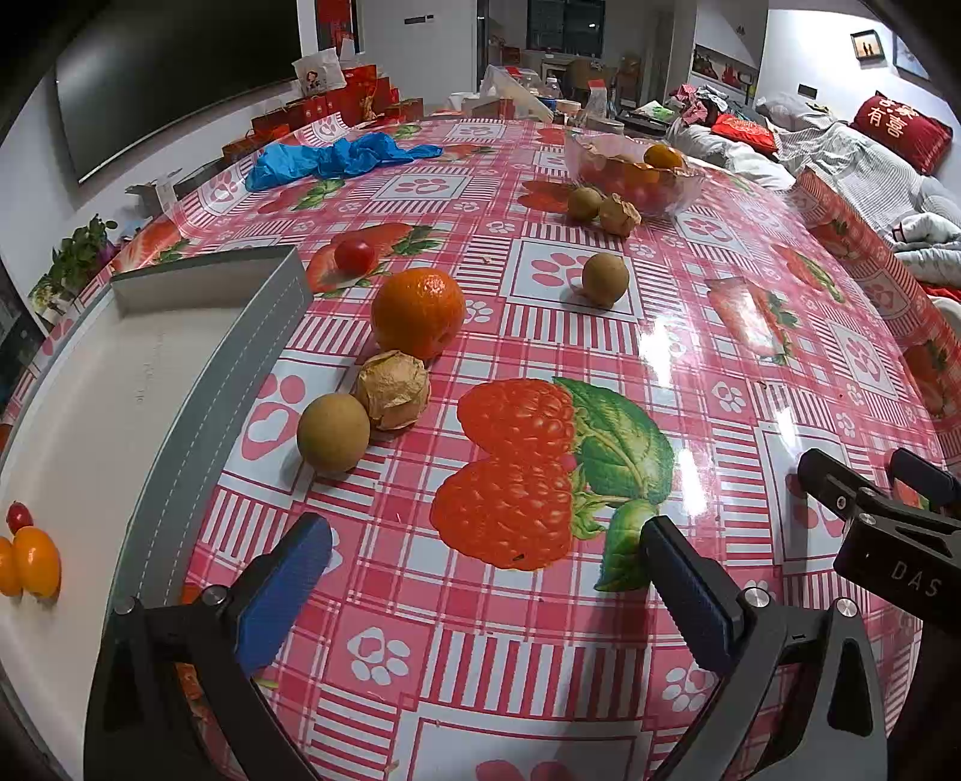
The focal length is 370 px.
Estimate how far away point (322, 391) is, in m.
0.147
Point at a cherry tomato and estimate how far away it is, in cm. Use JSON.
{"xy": [355, 256], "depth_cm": 18.8}
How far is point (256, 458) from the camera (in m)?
0.127
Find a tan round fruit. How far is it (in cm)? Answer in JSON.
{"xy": [335, 424], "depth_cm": 11.1}
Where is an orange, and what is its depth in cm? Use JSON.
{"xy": [418, 310], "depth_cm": 13.0}
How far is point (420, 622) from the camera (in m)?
0.097
